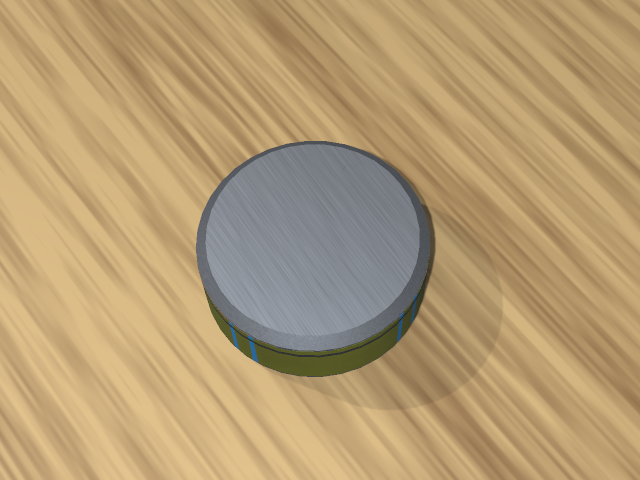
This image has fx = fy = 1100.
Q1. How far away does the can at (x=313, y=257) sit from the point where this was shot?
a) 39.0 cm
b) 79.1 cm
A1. a) 39.0 cm

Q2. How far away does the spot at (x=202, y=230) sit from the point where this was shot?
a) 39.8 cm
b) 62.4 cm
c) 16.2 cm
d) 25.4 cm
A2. a) 39.8 cm

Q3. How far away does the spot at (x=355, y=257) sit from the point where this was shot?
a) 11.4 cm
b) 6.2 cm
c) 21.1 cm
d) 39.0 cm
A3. d) 39.0 cm

